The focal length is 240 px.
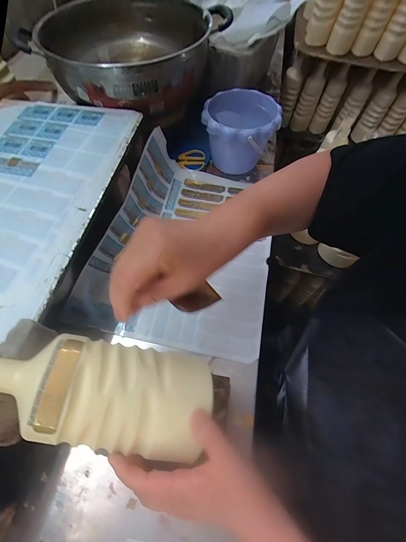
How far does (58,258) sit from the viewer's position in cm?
31.3

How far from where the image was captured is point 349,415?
0.214 m

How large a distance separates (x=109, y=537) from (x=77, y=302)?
324 mm

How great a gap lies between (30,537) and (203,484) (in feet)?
0.854

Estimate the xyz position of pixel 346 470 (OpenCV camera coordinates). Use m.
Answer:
(0.125, 0.176, 0.202)

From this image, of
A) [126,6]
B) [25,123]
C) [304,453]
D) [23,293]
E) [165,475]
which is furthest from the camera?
[126,6]

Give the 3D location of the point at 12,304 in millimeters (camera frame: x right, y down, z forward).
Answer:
(-229, 42, 278)

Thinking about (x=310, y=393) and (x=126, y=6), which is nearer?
(x=310, y=393)

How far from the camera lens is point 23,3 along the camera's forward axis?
2.776 feet

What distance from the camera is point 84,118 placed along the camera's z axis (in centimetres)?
46.2

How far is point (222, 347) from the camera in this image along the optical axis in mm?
387

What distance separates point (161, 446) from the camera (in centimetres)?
22.2

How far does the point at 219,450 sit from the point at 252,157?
53.1cm

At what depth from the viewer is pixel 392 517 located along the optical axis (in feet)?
0.556

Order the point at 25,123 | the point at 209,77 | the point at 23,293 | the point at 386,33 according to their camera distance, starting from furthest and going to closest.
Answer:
1. the point at 386,33
2. the point at 209,77
3. the point at 25,123
4. the point at 23,293

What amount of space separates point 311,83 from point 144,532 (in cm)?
136.8

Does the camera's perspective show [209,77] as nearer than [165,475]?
No

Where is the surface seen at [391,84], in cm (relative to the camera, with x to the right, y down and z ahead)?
(70.9, -68.8, 104.4)

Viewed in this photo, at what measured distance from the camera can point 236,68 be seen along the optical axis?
0.633 m

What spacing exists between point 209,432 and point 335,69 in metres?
1.284

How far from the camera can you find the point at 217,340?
39.1cm

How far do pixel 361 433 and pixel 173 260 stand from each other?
22.0 cm

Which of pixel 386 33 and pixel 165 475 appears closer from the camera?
pixel 165 475
